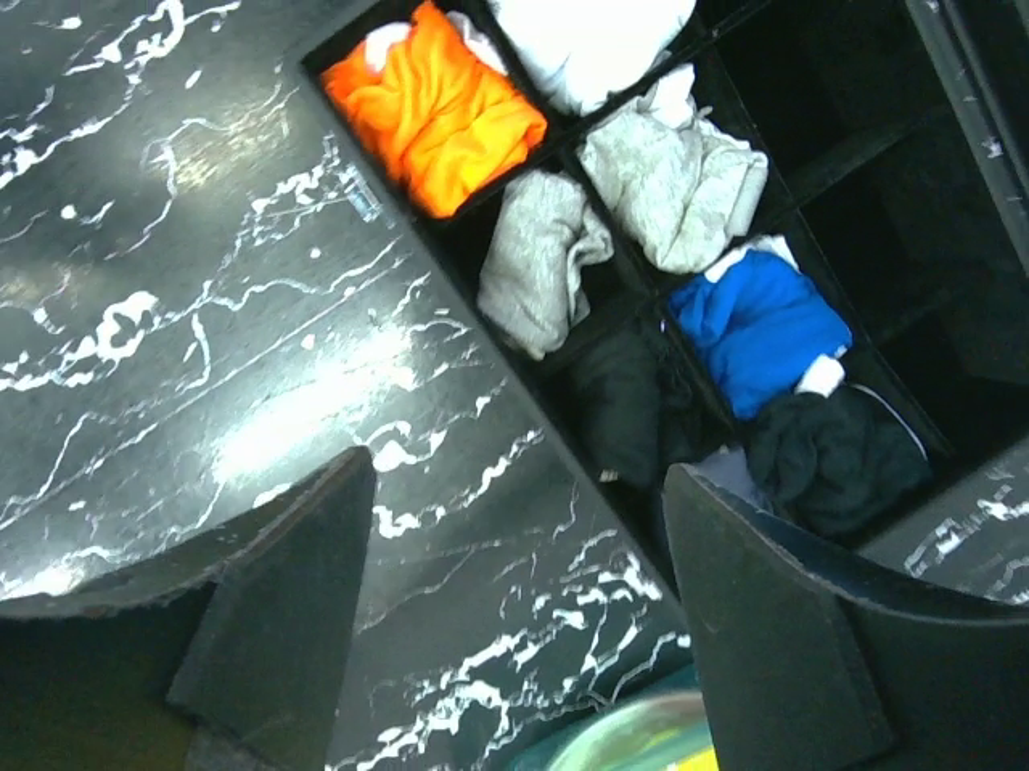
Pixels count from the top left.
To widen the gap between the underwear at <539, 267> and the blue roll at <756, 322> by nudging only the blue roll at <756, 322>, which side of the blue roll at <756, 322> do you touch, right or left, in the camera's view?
left
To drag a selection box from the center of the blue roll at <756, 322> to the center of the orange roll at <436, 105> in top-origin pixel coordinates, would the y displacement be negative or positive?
negative
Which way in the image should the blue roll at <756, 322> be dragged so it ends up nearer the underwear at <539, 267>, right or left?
left
